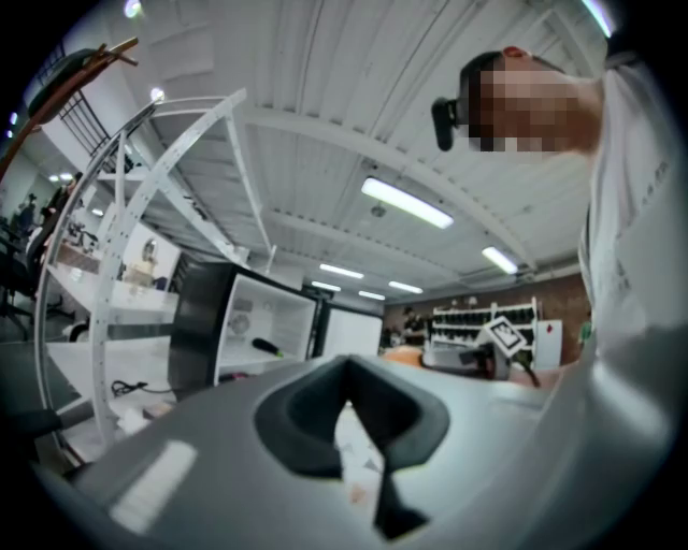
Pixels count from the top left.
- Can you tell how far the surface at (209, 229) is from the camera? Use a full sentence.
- Along the camera's viewing axis, the surface at (209, 229) is 64.2 centimeters out.
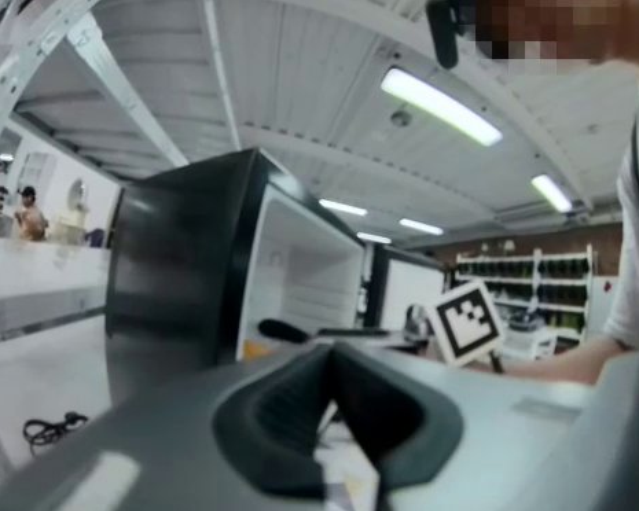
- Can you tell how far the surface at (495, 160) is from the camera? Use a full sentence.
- Along the camera's viewing axis, the surface at (495, 160) is 205.6 centimeters out.
